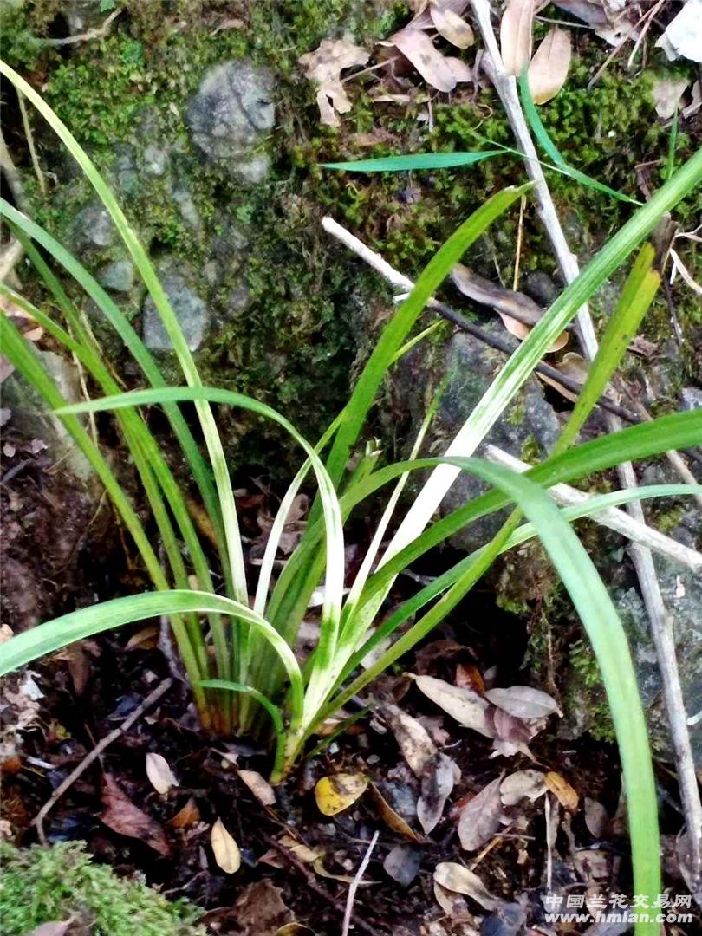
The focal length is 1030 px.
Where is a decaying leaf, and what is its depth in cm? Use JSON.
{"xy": [503, 304], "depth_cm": 64.7}
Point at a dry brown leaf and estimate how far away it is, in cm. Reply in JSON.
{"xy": [330, 74], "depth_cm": 65.9}
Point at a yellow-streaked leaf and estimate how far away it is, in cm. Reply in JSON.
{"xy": [549, 66], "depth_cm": 65.4}
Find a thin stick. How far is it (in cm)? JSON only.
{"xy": [95, 756], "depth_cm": 60.7}
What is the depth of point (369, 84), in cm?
66.5
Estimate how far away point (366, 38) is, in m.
0.664
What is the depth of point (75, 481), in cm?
66.3
